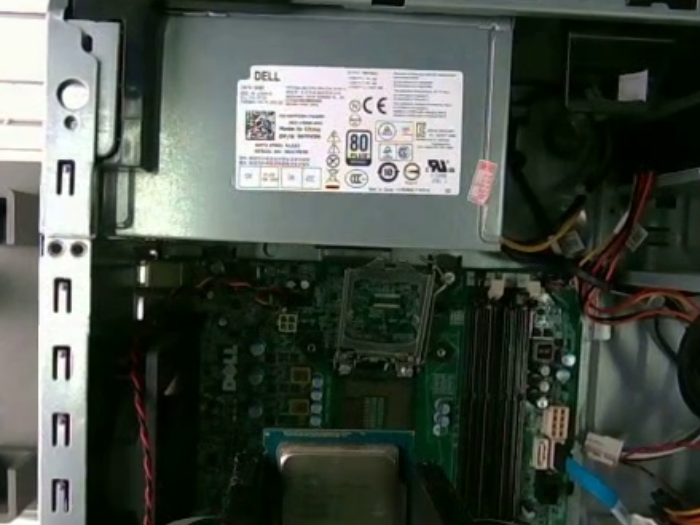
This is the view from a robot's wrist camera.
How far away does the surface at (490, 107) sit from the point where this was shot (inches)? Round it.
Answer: 9 in
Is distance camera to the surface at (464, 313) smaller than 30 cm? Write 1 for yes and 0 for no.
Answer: 0
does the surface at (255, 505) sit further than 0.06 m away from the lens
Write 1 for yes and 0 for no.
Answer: 1
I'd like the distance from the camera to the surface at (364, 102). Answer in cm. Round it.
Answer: 22 cm
